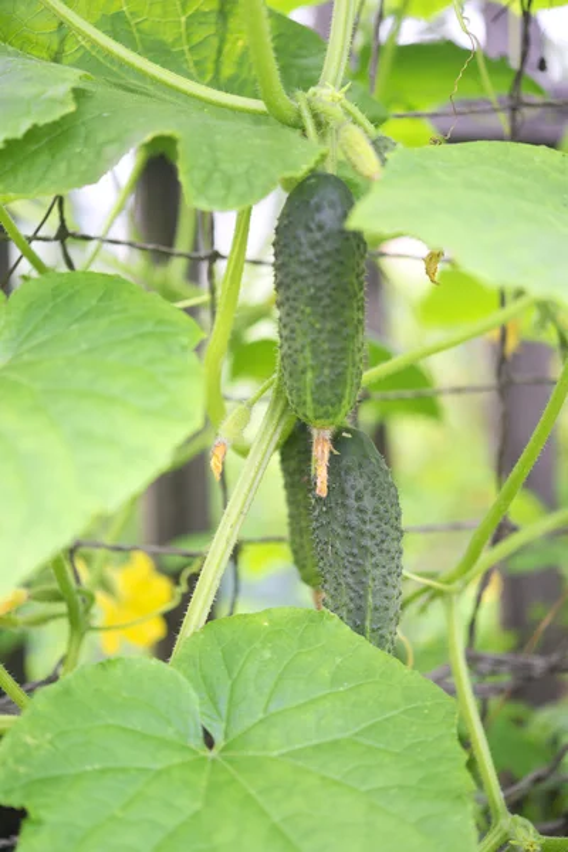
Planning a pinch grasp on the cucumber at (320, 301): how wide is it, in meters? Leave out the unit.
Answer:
0.032
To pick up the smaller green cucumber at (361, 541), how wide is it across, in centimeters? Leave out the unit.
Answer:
3.5
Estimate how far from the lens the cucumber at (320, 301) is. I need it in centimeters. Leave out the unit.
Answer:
55.9
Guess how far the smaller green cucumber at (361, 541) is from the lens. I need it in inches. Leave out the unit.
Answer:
24.1
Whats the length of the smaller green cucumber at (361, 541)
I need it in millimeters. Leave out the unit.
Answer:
88
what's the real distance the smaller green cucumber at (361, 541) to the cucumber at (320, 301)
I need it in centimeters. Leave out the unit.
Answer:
10.8
